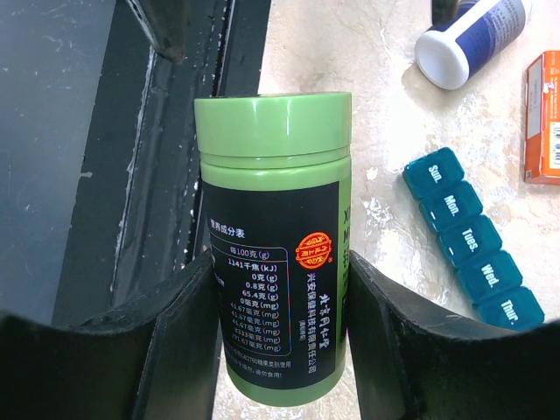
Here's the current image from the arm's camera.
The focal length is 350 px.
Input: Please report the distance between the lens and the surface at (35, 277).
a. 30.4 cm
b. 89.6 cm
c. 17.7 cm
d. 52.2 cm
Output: a
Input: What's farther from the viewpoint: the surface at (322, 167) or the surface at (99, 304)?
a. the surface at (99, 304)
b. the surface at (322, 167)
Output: a
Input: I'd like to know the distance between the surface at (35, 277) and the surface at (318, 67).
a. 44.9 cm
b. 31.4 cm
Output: b
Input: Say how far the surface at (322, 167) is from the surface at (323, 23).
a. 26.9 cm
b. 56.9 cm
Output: a
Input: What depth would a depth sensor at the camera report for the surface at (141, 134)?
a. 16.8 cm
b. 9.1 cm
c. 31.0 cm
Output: c
